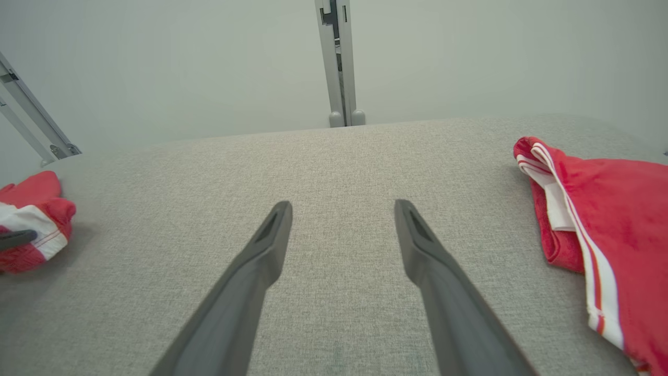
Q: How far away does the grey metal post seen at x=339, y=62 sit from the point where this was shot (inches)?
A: 28.1 inches.
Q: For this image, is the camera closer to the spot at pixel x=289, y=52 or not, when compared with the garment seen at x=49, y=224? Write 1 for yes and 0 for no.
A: 0
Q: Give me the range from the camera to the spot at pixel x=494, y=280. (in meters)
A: 0.193 meters.
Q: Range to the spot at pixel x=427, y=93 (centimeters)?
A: 73.0 centimeters.
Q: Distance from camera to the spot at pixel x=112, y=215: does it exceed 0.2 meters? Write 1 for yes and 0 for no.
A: 1
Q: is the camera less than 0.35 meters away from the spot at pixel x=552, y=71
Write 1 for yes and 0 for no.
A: 0
